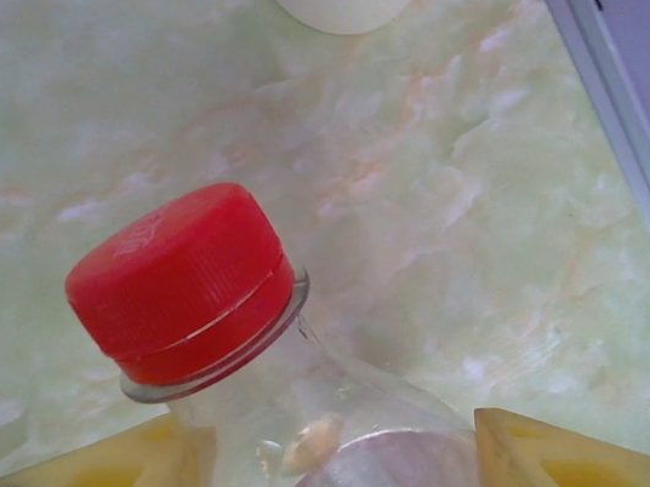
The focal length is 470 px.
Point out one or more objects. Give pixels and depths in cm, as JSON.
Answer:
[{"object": "red-capped bottle", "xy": [182, 279], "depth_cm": 6.5}]

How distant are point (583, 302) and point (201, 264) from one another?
19.0cm

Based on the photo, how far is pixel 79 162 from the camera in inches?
6.80

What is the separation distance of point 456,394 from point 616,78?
0.20 m

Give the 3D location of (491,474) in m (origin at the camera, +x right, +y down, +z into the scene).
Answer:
(0.027, 0.037, 0.074)

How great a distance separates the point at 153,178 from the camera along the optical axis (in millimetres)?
177

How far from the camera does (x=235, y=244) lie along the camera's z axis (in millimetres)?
69

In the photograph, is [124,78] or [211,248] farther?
[124,78]

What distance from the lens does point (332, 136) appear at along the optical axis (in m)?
0.19

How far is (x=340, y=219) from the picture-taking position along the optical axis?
0.19m

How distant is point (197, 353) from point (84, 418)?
0.14 m

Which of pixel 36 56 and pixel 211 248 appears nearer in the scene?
pixel 211 248

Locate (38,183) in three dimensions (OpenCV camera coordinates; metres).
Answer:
(-0.103, -0.022, 0.171)

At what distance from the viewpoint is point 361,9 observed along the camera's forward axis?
6.62 inches

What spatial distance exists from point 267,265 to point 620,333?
0.649 ft

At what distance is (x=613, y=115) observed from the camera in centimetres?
23.1

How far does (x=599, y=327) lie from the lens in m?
0.20

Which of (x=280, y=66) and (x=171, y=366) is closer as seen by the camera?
(x=171, y=366)
